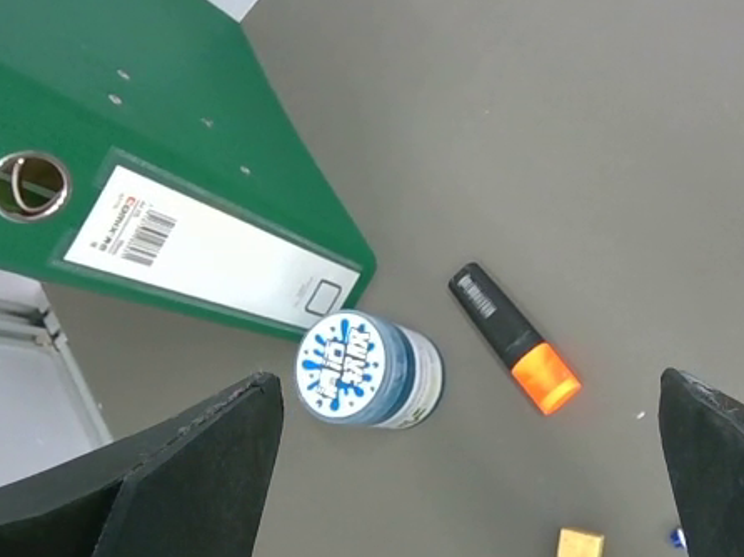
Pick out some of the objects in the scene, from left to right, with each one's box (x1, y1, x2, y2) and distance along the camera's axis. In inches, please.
- blue white round container: [295, 310, 444, 429], 14.2 in
- black orange highlighter: [449, 262, 582, 415], 14.8 in

